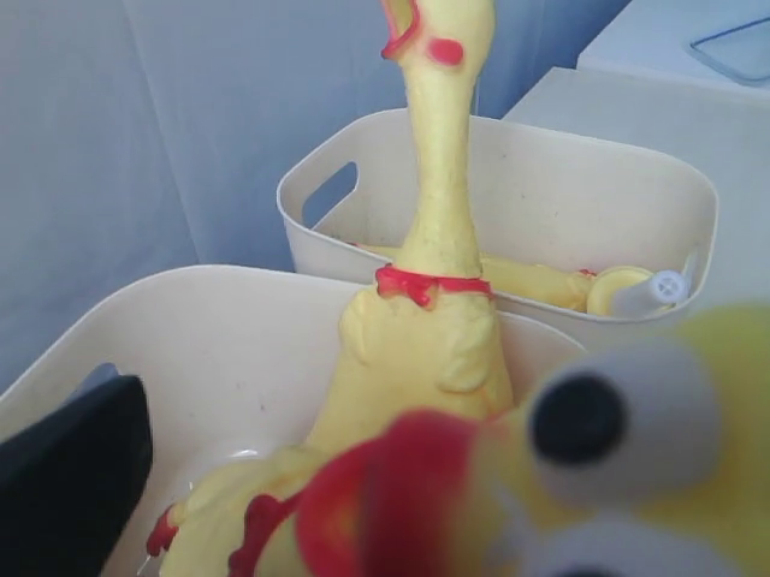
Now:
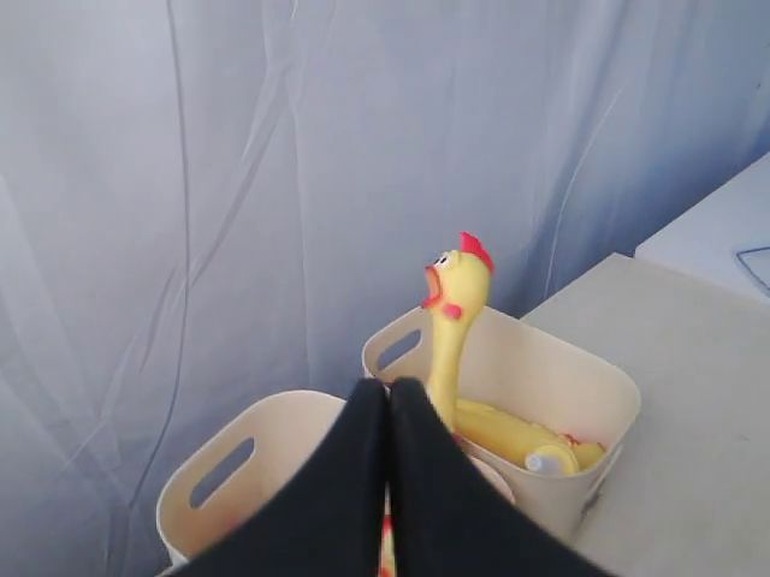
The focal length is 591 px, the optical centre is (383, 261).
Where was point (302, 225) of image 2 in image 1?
[134, 12]
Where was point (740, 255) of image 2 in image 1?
[695, 46]
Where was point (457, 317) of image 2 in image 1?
[456, 63]
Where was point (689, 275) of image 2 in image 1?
[644, 77]
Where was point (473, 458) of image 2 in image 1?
[511, 315]
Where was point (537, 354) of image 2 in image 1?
[532, 163]
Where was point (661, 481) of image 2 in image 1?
[699, 307]
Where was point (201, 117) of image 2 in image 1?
out of view
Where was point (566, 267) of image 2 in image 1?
[494, 99]
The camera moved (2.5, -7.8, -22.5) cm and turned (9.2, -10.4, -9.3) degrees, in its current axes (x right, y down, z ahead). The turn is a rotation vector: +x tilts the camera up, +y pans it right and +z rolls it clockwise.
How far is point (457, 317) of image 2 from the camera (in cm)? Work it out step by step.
Match in image 1: (456, 63)
Lens distortion: small
Corrected for the turn = (456, 63) rotated by (-9.2, 10.4, 9.3) degrees = (587, 181)
Parallax in y = 181 - 317 = -136 px
Pixels from centre = 181 - 261 = -80 px
Depth = (focal length * move down - pixels from centre * move ahead) / parallax = (591 * (-7.8) - (-80) * (-22.5)) / (-136) = (-4609.8 - 1800) / (-136) = -6409.8 / (-136) = 47.1 cm
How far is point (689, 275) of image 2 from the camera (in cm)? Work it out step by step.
Match in image 1: (644, 77)
Lens distortion: small
Corrected for the turn = (644, 77) rotated by (-9.2, 10.4, 9.3) degrees = (795, 219)
Parallax in x = 795 - 689 = 106 px
Pixels from centre = 795 - 383 = 412 px
Depth = (focal length * move right - pixels from centre * move ahead) / parallax = (591 * 2.5 - 412 * (-22.5)) / 106 = (1477.5 - (-9270)) / 106 = 10747.5 / 106 = 101.4 cm
